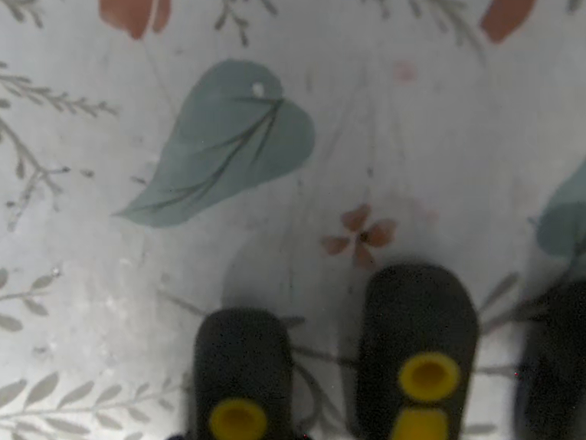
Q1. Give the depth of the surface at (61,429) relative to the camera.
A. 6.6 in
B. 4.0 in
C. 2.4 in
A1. B. 4.0 in

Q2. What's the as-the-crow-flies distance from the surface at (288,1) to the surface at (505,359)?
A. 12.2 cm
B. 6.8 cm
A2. B. 6.8 cm

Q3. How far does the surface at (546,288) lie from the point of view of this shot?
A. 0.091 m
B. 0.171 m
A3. A. 0.091 m

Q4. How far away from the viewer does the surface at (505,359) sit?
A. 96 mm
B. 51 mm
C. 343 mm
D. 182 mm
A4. A. 96 mm

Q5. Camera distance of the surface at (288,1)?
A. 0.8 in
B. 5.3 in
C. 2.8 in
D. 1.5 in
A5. C. 2.8 in

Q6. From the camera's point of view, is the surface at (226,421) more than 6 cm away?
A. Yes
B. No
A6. A. Yes

